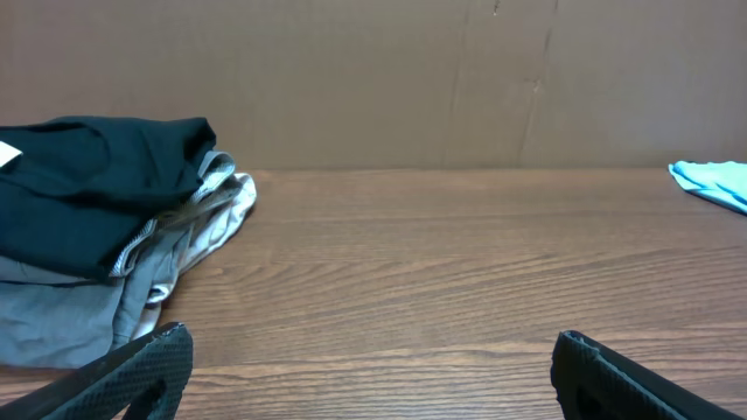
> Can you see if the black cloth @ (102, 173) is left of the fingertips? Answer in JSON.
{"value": true}
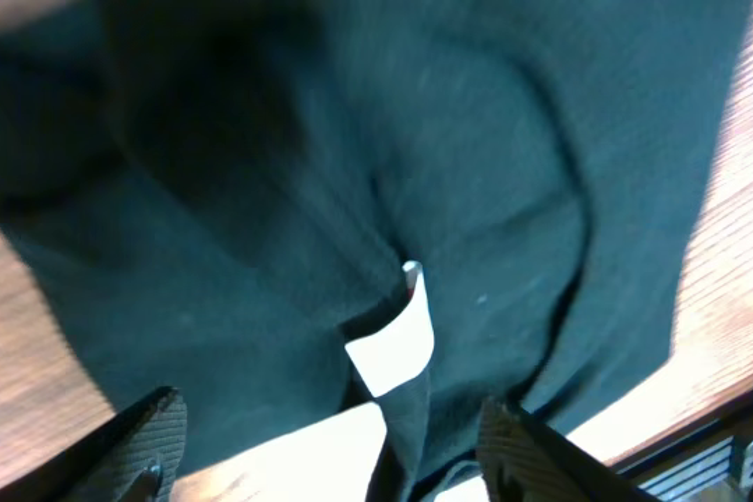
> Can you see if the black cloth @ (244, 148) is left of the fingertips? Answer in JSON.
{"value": true}
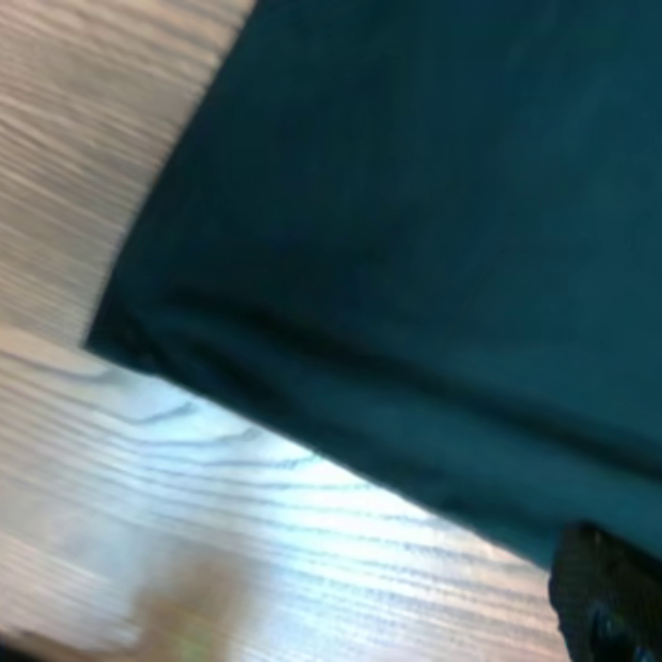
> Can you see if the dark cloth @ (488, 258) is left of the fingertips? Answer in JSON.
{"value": false}
